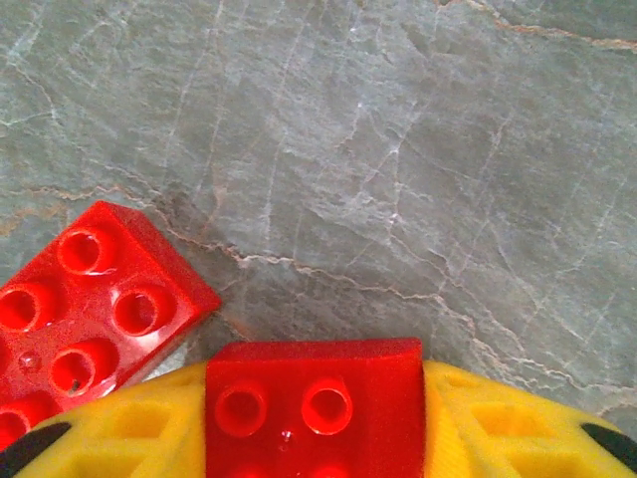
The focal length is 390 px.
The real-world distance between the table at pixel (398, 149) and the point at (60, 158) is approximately 9 cm.
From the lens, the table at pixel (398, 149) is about 10 cm away.
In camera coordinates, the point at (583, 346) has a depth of 10 cm.
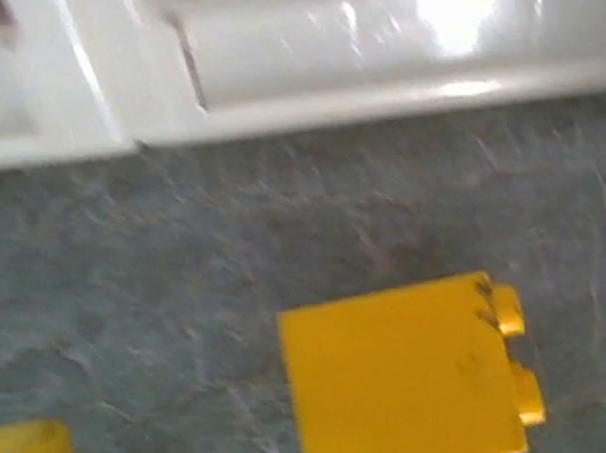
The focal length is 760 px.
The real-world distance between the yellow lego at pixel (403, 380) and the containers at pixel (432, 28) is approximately 6 cm.
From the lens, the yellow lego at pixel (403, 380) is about 13 cm away.
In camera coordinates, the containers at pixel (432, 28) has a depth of 12 cm.
